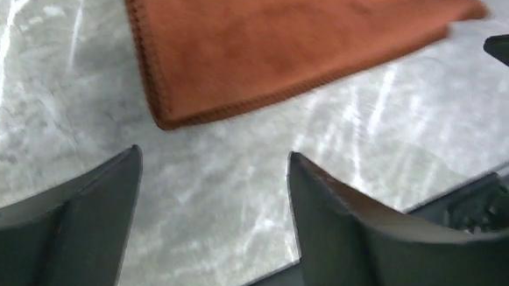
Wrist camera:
**Question:** The marble at (46,101), relative to the gripper: left side or right side? Reply in plain English.
**Answer:** The marble at (46,101)? left.

**Question:** Should the TCP slide left or right to align with the towel at (258,4)? Reply in plain English.
**Answer:** I'm going with right.

**Question:** Along the gripper's forward direction, how far do the fingertips have left to the towel at (258,4)? Reply in plain English.
**Answer:** Looks like 4.5 inches.

